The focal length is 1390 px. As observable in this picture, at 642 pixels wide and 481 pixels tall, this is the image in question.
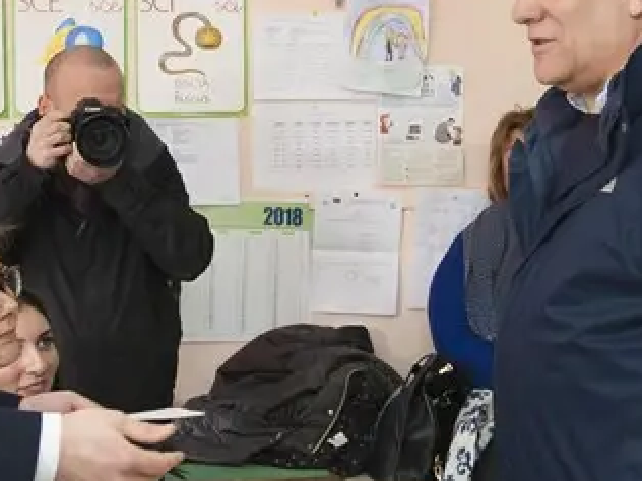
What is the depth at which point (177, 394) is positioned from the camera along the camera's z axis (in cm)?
364

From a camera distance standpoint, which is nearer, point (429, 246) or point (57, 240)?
point (57, 240)

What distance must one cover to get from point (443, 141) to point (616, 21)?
6.27ft

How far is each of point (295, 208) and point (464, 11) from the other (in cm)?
69

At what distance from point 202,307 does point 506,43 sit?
107cm

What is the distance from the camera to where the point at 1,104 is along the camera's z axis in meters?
3.59

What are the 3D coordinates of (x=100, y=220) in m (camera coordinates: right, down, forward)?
(-0.48, -0.05, 3.08)

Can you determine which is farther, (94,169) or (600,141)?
(94,169)

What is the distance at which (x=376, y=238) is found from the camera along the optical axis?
3.69 m

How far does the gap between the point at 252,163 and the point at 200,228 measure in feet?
1.93

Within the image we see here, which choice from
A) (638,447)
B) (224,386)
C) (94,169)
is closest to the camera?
(638,447)

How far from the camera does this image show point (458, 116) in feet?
12.1

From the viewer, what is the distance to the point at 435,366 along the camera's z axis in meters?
3.33

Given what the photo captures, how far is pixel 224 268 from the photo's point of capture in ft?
12.0

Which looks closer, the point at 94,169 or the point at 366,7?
the point at 94,169

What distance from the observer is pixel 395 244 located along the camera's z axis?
12.1 feet

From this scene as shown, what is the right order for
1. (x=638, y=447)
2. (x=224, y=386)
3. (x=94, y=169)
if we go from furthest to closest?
(x=224, y=386) > (x=94, y=169) > (x=638, y=447)

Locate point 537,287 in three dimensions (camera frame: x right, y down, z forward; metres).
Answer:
(0.28, 0.06, 1.77)

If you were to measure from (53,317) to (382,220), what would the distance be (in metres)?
1.01

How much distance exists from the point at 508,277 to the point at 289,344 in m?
1.54

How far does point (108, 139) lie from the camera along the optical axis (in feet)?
9.50

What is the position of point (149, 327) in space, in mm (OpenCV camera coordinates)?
(-383, 195, 3125)

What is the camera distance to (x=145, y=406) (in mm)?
3166
